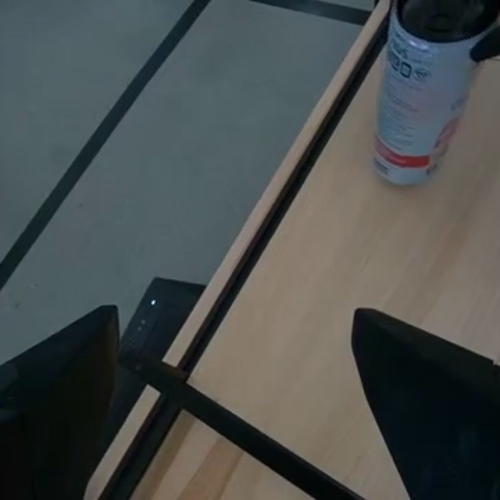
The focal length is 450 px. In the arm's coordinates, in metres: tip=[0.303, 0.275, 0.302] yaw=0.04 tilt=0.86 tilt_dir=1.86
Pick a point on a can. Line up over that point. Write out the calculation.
Can: pixel (431, 67)
Where the gripper would land: (319, 437)
Error right in the image ≈ 0.095 m
Error up in the image ≈ 0.184 m
Image right, in the arm's axes = (cos(yaw), sin(yaw)) = (cos(0.04), sin(0.04)) = (0.999, 0.040)
Image up, in the arm's axes = (-sin(yaw), cos(yaw)) = (-0.040, 0.999)
Move = error right × image right + error up × image up = 0.095 × (0.999, 0.040) + 0.184 × (-0.040, 0.999) = (0.088, 0.188) m
New position = tip + move = (0.303, 0.275) + (0.088, 0.188) = (0.391, 0.463) m
Distance to move = √(0.088² + 0.188²) = 0.208 m
Already lined up (within 0.02 m)? 0.208 ≥ 0.02, so no
